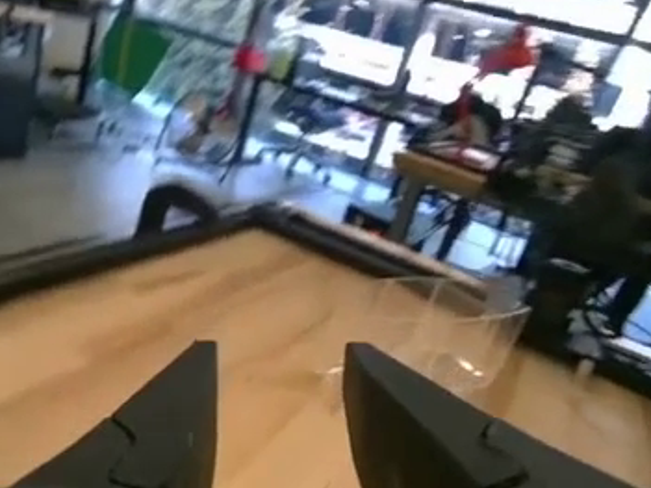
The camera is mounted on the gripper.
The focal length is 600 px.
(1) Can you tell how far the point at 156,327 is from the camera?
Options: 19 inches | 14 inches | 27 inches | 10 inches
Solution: 19 inches
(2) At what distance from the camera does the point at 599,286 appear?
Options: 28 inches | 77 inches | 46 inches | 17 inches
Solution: 28 inches
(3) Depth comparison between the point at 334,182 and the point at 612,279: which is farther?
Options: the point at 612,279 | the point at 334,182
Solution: the point at 334,182
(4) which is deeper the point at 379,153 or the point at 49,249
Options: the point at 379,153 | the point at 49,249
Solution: the point at 379,153
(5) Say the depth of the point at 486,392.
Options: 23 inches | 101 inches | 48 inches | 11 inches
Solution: 23 inches
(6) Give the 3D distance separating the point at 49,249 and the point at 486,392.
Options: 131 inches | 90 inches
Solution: 90 inches
